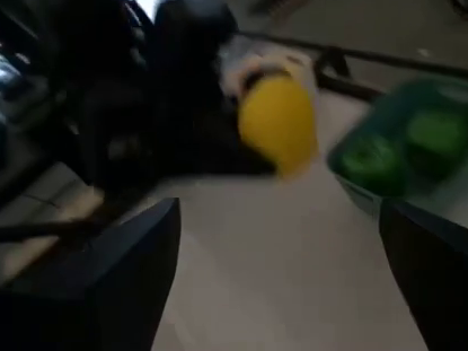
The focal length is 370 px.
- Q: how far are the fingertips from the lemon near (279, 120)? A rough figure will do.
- 113 millimetres
